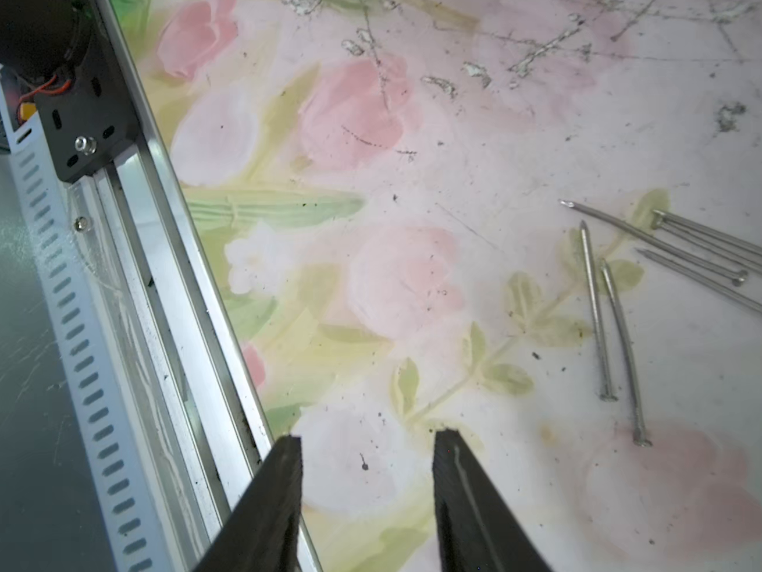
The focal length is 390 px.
aim check on the nail @ (615, 299), tolerance 2 in -> No.
how far in front of the tool tip is the nail @ (615, 299), along the approach
Roughly is fine. -> 3 in.
